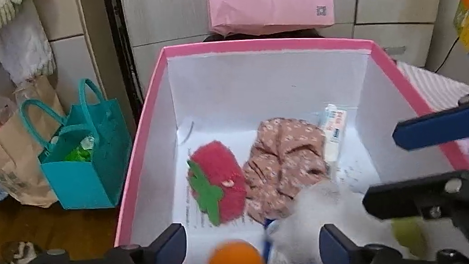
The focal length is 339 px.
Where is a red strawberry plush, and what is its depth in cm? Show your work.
Pixel: (221, 180)
Edges: (199, 147), (235, 219)
Size in the image = sqrt((235 - 199)**2 + (219 - 147)**2) = 80 px
Physical size ~ 6.5 cm
Distance from the camera = focal length * physical size / size in the image = 339 * 6.5 / 80 = 27.5 cm
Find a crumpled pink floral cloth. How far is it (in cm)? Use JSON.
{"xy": [284, 162], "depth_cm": 27.1}
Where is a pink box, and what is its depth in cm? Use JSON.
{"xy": [141, 144], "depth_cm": 20.6}
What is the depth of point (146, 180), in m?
0.207
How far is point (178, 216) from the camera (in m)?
0.283
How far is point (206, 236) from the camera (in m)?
0.270
